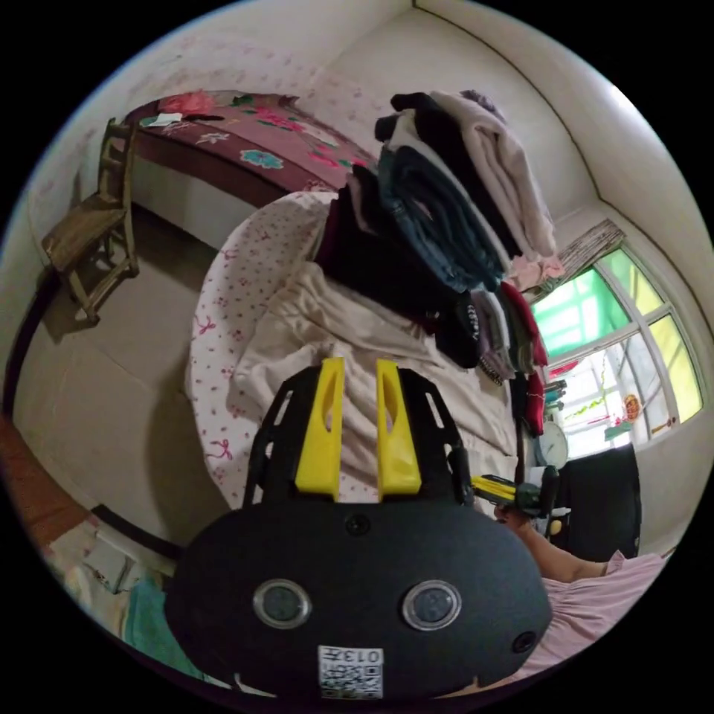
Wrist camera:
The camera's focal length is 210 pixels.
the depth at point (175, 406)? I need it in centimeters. ~78.6 cm
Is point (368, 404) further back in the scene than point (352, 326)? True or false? false
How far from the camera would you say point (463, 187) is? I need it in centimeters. ~23.4 cm
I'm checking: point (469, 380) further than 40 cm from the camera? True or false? true
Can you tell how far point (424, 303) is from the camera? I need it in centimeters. ~50.6 cm
